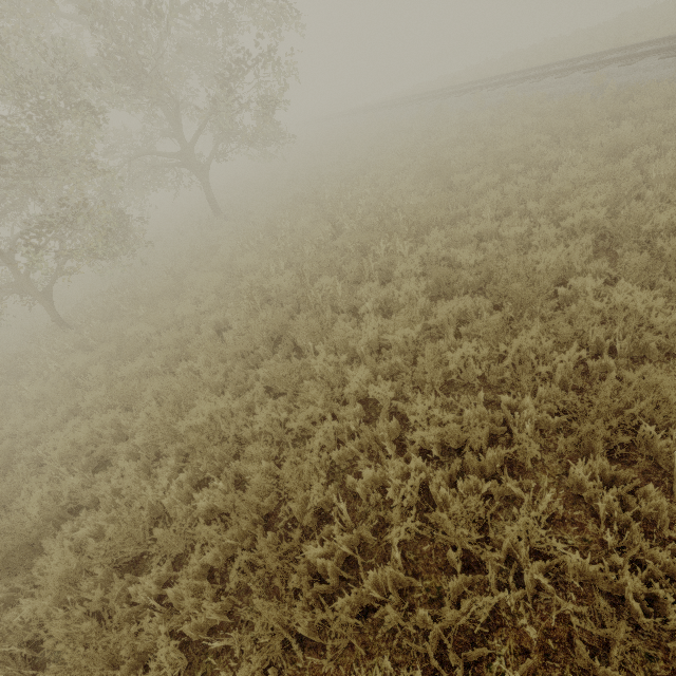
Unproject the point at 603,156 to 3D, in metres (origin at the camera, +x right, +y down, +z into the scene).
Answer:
(6.04, -4.12, 7.69)

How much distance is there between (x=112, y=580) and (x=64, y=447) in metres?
2.67

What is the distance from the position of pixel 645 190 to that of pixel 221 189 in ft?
81.8

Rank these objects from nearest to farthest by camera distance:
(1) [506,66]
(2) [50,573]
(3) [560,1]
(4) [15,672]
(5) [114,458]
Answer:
(4) [15,672] < (2) [50,573] < (5) [114,458] < (1) [506,66] < (3) [560,1]

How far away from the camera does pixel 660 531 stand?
2818 mm

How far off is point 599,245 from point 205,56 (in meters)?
16.7

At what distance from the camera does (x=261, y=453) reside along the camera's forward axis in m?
4.46

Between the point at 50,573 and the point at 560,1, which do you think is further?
the point at 560,1

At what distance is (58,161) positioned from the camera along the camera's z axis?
8.47 meters

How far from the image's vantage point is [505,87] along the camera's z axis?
15.9 metres

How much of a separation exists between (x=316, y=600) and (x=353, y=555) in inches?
21.1

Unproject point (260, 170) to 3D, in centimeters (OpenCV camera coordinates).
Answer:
(-587, -1267, 2558)

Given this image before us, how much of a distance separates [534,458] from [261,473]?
3238mm

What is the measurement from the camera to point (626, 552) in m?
2.79

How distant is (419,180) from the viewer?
10.8 m

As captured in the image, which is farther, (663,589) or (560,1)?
(560,1)

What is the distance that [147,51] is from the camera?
10.1m

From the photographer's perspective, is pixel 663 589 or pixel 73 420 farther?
pixel 73 420

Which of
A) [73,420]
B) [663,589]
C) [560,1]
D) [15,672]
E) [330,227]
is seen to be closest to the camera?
[663,589]

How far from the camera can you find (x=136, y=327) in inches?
361
